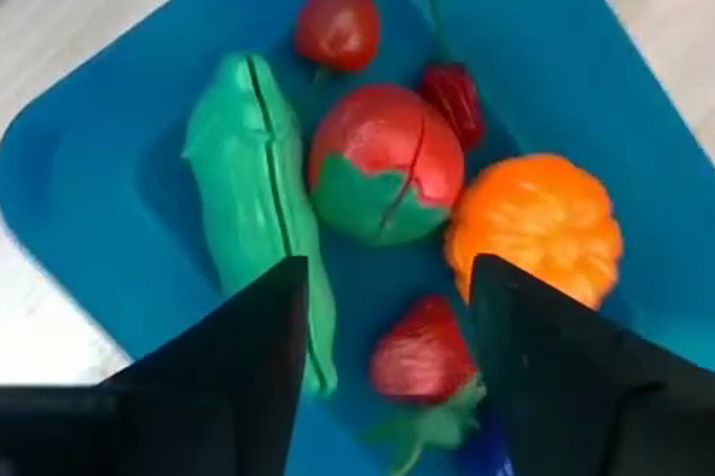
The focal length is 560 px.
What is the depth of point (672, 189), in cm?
15.4
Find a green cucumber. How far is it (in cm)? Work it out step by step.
Location: (255, 198)
Edge pixels: (206, 243), (315, 216)
Span in pixels = √((315 − 206)² + (243 − 216)²) = 112 px
Physical span ≈ 3.0 cm
Depth = focal length × physical span / span in pixels = 560 × 3.0 / 112 = 15.0 cm
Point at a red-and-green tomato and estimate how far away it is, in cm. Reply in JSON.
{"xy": [386, 163], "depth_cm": 14.1}
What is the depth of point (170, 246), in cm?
16.2
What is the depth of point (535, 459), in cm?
7.8
